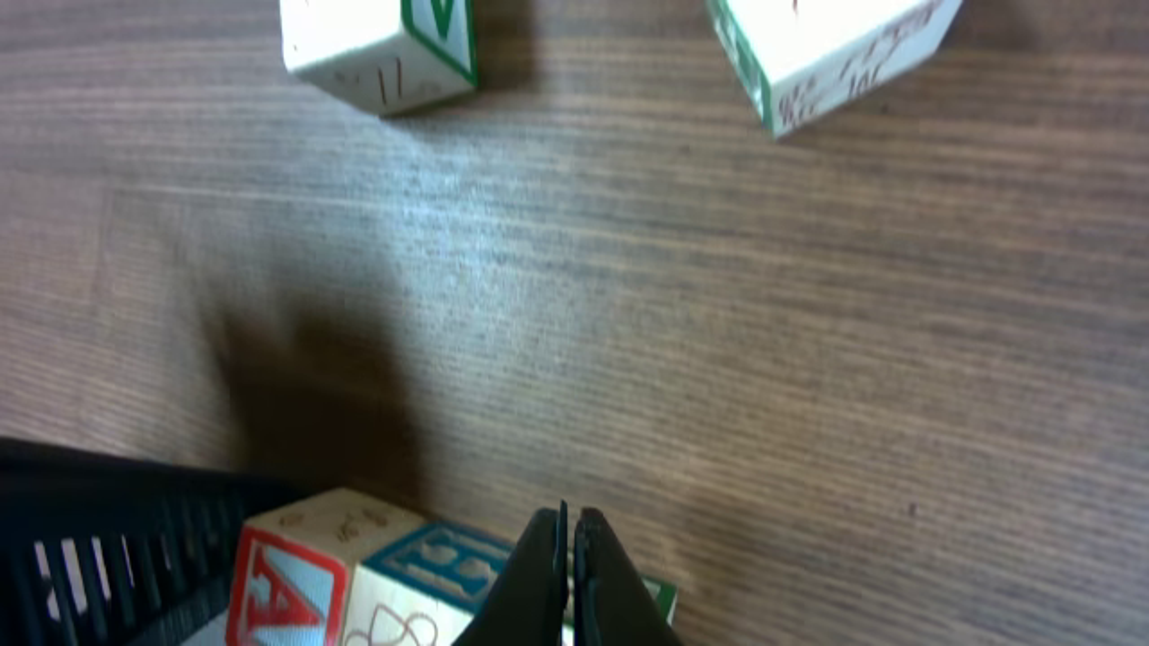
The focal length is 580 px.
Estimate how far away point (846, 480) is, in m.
0.112
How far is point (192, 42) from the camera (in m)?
0.177
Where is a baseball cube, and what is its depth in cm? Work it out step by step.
Pixel: (381, 51)
Opposite edges: (284, 58), (474, 58)
Span in the image = 474 - 284 = 190 px
True span ~ 4.1 cm
Depth = focal length * true span / span in the image = 580 * 4.1 / 190 = 12.5 cm
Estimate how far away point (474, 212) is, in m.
0.141
